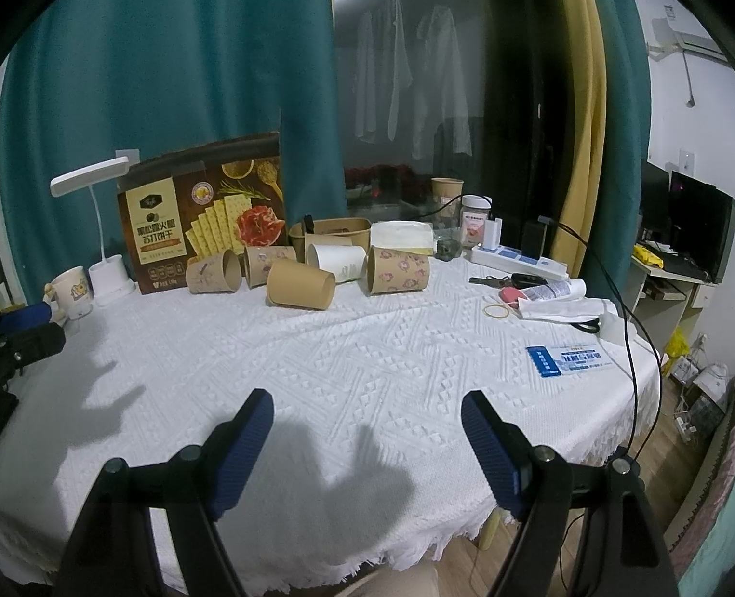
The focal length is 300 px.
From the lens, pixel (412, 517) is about 16.6 centimeters away.
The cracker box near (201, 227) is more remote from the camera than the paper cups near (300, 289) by 7.3 centimeters.
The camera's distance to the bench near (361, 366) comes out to 31.4 centimeters.
